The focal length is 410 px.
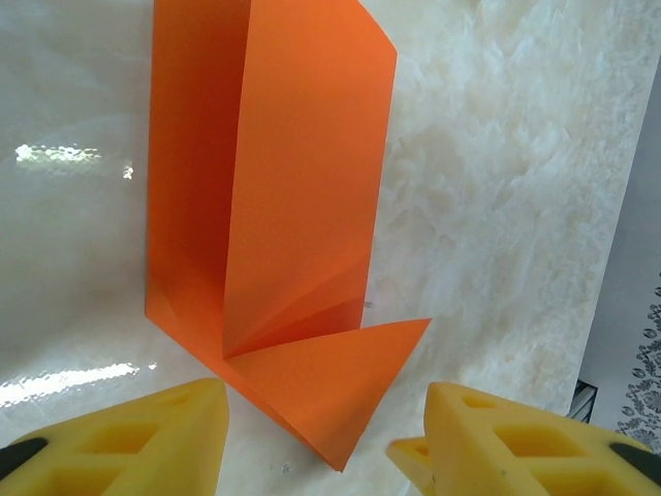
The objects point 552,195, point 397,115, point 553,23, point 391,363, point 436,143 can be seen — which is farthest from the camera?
point 552,195

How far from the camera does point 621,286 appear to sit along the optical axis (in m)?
0.56

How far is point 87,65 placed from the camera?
0.312 feet

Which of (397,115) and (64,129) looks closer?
(64,129)

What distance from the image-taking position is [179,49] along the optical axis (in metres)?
0.10

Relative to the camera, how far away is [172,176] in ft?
0.33

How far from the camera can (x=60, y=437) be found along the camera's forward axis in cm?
6.5

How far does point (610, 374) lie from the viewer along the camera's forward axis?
585 mm

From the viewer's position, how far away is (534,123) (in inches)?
10.34

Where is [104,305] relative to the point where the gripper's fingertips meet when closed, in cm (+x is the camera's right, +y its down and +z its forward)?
(-6.0, -2.0, 1.6)

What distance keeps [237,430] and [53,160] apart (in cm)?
11.0

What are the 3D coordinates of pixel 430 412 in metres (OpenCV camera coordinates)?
(0.024, 0.036, 0.091)

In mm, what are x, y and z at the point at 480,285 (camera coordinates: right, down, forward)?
(101, 22, 262)

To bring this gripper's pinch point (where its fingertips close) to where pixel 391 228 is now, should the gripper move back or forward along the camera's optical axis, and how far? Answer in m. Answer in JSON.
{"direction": "forward", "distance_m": 0.093}

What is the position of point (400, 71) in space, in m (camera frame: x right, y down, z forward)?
(0.032, -0.074, 0.168)

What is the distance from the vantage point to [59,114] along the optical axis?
0.09 meters

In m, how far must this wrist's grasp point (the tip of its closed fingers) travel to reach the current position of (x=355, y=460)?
0.14

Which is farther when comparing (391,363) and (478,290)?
(478,290)

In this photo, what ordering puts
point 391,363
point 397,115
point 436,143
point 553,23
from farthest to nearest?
point 553,23
point 436,143
point 397,115
point 391,363

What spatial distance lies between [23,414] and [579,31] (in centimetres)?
36.5

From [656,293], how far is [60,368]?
67.2 centimetres

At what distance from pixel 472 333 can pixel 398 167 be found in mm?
144

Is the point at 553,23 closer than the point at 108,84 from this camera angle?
No

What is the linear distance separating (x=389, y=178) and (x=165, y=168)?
102 millimetres

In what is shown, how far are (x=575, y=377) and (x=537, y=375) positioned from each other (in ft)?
0.51

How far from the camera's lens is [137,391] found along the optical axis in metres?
0.12

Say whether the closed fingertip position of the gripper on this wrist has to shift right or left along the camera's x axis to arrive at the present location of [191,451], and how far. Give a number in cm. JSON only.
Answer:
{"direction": "left", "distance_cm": 2.4}
